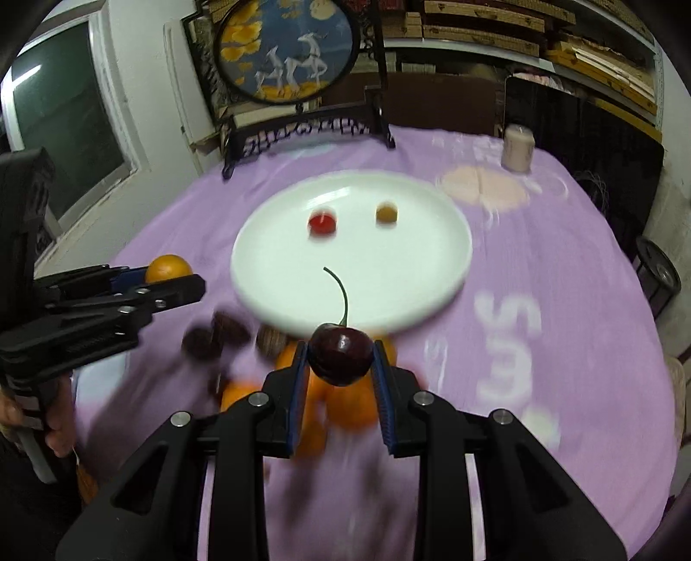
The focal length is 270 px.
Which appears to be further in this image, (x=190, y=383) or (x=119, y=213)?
(x=119, y=213)

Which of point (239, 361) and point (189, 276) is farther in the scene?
point (239, 361)

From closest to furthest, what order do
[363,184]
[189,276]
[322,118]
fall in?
[189,276] → [363,184] → [322,118]

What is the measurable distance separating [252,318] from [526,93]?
3350 mm

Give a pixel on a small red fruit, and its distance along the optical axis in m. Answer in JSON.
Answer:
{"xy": [322, 223], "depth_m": 0.293}

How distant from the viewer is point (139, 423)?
0.170 m

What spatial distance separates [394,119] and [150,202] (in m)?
1.290

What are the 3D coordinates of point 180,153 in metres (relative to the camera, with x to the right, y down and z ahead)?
(-0.900, -0.715, 1.147)

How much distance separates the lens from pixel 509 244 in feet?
0.899

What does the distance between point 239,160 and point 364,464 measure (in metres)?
0.650

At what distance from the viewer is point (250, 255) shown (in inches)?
11.21

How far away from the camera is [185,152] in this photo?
1.178 metres

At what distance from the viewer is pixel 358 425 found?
156mm

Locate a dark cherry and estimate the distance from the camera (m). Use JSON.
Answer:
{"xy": [341, 355], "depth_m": 0.108}

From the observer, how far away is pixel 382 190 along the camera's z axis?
346 mm

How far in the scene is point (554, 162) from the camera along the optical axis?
435 mm

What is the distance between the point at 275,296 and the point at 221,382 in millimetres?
98

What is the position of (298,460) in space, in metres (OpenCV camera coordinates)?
(-0.031, 0.127, 0.156)

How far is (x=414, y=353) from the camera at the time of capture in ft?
0.676

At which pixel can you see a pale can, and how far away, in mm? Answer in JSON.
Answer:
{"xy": [517, 149], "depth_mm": 377}
